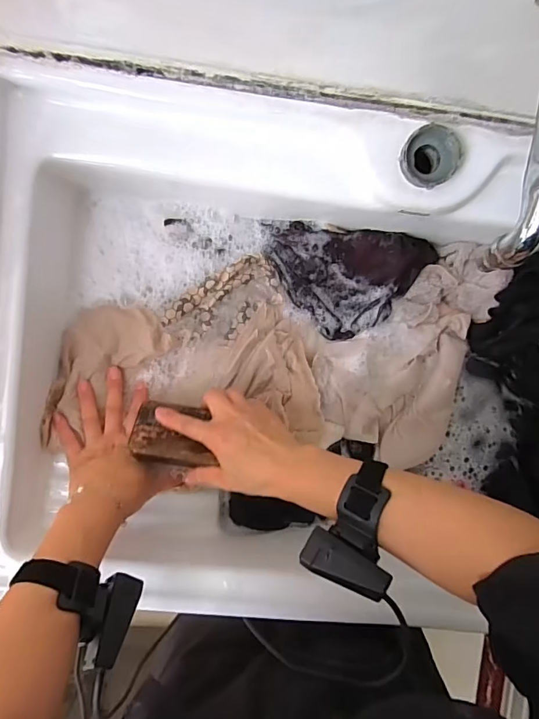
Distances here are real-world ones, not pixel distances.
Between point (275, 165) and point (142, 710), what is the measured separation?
0.54 metres

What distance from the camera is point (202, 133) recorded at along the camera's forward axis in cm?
44.5

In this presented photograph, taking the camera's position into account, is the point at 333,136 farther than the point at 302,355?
No

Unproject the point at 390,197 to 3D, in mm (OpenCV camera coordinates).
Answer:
(112, -150, 420)

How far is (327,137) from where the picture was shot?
415mm

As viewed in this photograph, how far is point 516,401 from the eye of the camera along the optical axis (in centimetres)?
55.5

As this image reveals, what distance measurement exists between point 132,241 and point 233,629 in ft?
1.54

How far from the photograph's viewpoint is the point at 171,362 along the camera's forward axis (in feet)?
1.71

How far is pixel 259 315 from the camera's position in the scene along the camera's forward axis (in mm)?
537

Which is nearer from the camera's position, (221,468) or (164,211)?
(221,468)

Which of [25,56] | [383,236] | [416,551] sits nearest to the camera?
[416,551]

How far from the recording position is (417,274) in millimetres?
512

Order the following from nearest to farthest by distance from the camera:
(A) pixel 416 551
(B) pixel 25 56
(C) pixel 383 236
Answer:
(A) pixel 416 551, (B) pixel 25 56, (C) pixel 383 236

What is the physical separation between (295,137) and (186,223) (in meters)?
0.15

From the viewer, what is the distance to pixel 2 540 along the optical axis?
1.451 feet

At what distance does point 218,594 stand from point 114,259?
0.37 m

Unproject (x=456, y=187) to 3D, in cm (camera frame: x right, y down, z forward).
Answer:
(17.1, -15.7, 41.8)

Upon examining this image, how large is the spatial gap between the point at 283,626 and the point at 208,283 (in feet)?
1.32

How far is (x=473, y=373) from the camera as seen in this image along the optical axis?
553 mm

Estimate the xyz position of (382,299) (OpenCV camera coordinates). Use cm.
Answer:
(12.4, -6.6, 50.2)

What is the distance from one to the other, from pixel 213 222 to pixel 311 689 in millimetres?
455

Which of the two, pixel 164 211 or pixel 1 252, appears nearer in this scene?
pixel 1 252

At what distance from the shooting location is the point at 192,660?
19.72 inches
